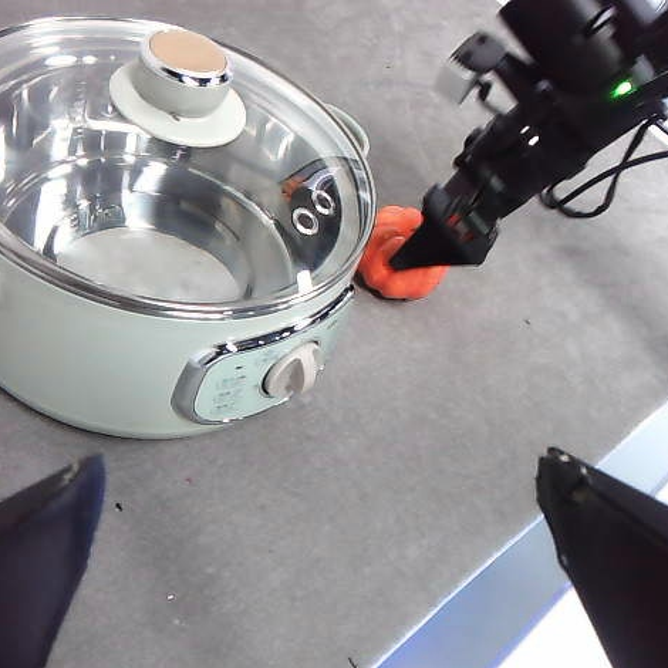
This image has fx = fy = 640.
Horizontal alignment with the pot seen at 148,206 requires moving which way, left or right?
left
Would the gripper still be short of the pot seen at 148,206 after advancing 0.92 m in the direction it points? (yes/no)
no
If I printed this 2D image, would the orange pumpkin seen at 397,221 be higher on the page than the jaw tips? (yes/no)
yes
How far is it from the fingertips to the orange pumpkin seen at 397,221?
~0.422 m
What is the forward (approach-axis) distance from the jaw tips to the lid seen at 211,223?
~0.376 m
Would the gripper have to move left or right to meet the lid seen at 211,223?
left
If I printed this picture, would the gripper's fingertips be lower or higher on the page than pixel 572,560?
higher
